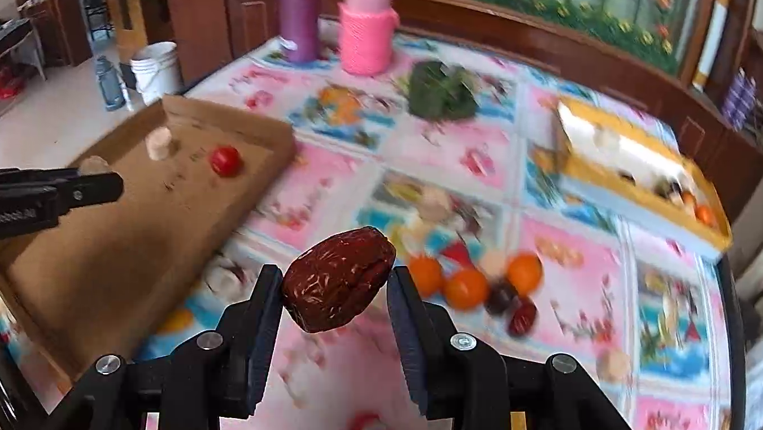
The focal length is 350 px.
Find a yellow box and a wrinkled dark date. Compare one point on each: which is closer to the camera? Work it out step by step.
Yellow box: at (574, 164), depth: about 29.5 cm
Wrinkled dark date: at (332, 282), depth: about 11.3 cm
Depths: 11.3 < 29.5
Closer: wrinkled dark date
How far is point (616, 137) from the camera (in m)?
0.365
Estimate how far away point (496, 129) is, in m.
0.408
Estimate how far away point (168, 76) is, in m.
1.774
